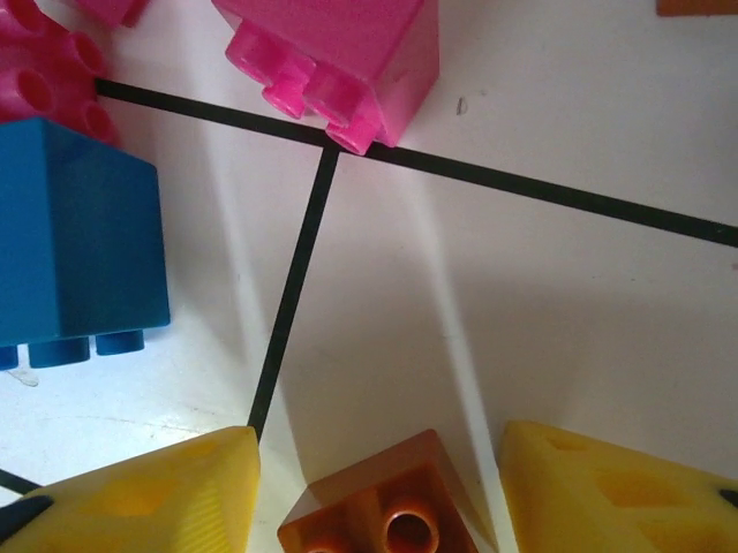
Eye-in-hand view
What would it take, sideways and vertically, for the arm to point at the pink brick located at x=354, y=62 in metres? Count right and up as positive.
[-0.004, 0.071]
Tell me how to nudge the arm so it's aiming right at the blue brick located at x=83, y=273. Use metres. Use signs: + is right and up.
[-0.054, 0.037]
Ignoring left-right and up-down, how far ahead of the fingers along the approach axis is the blue brick located at x=83, y=273 in metres?
0.006
